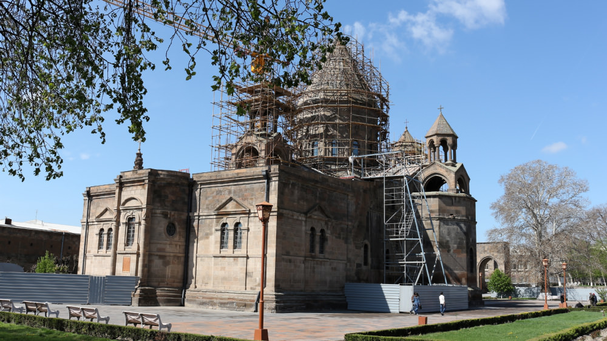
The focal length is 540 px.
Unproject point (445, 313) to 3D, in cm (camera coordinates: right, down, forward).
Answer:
(827, 834, 3130)

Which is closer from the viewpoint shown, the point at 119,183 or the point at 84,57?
the point at 84,57

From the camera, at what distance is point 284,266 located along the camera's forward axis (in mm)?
28906

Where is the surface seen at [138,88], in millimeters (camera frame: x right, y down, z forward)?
(-3778, -1865, 12305)

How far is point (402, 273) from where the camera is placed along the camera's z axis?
123 feet

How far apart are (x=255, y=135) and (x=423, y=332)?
65.3 feet

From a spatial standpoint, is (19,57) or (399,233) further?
(399,233)

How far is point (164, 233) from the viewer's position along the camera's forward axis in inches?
1236

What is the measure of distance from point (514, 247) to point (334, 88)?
874 inches

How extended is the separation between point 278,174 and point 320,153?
12727 millimetres

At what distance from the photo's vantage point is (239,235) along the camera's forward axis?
3022 cm

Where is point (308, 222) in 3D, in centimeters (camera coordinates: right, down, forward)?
(30, 299, 3103)

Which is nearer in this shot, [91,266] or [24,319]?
[24,319]

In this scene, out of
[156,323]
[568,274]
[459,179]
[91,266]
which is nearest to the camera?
[156,323]

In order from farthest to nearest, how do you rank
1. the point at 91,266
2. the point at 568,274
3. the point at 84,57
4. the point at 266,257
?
1. the point at 568,274
2. the point at 91,266
3. the point at 266,257
4. the point at 84,57

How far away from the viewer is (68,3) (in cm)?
1191

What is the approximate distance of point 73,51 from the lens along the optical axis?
11.7 metres

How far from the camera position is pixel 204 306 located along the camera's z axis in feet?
98.0

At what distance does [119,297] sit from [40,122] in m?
18.1

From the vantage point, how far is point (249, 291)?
94.3 feet

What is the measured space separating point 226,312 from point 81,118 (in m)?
16.5

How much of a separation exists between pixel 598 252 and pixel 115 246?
59419mm

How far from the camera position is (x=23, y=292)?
27.6 meters
